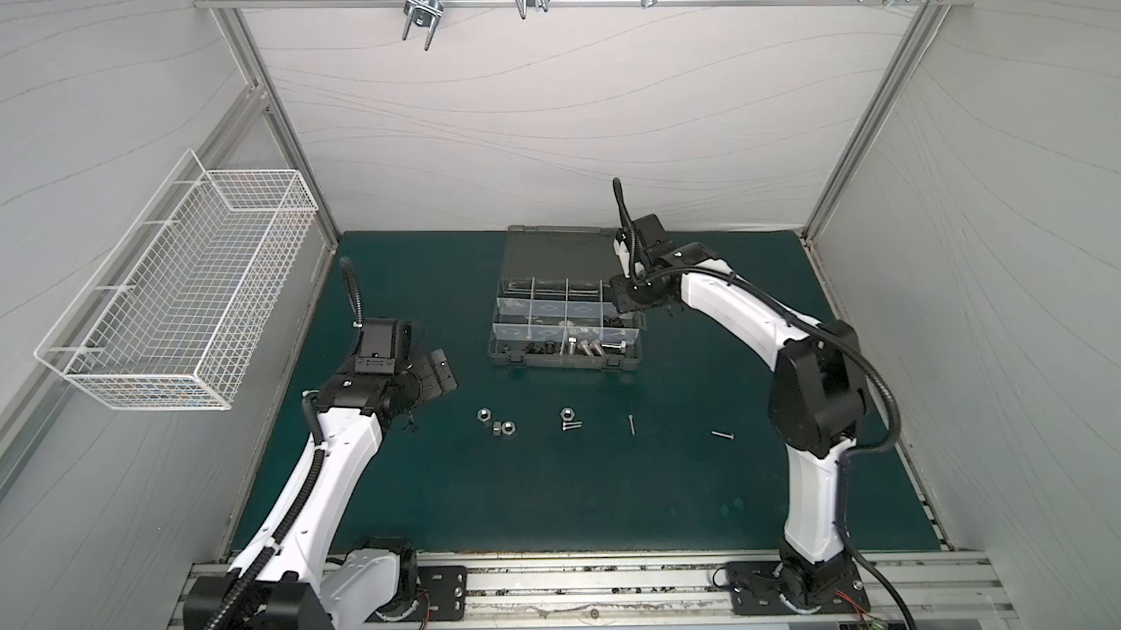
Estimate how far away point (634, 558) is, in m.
0.789
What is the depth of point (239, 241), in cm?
78.6
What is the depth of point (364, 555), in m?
0.628
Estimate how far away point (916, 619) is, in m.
0.726
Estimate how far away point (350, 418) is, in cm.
53.7
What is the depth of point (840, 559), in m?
0.649
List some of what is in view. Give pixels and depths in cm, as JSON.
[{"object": "grey compartment organizer box", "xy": [548, 310], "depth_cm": 106.1}, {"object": "white wire basket", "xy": [229, 231], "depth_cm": 80.5}, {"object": "aluminium base rail", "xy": [682, 595], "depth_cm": 76.0}]
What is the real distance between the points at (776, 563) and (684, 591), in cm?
14.8
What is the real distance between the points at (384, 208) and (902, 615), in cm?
122.6
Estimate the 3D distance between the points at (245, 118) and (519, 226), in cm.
61.1
